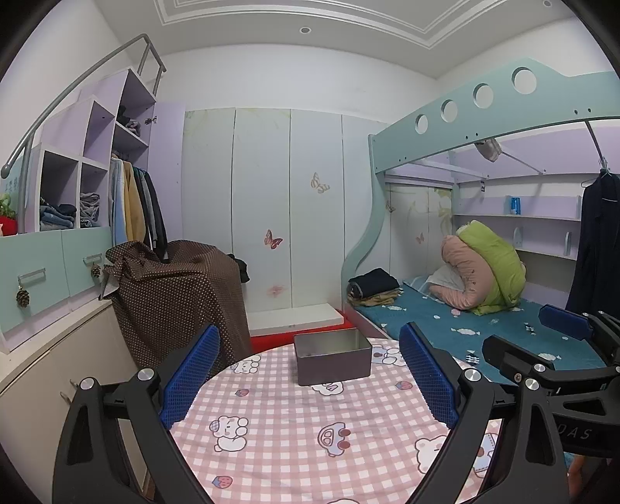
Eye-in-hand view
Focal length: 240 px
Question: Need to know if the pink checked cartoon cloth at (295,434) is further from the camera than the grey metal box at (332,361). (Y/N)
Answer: N

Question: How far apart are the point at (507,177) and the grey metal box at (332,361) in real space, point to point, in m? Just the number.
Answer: 2.0

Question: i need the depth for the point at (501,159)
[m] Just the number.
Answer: 1.4

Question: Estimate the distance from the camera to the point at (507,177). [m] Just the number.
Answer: 1.3

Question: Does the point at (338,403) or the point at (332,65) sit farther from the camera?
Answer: point at (332,65)

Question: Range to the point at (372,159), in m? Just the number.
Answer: 1.7

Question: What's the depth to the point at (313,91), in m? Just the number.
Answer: 1.6

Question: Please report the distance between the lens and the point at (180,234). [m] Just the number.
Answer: 1.4

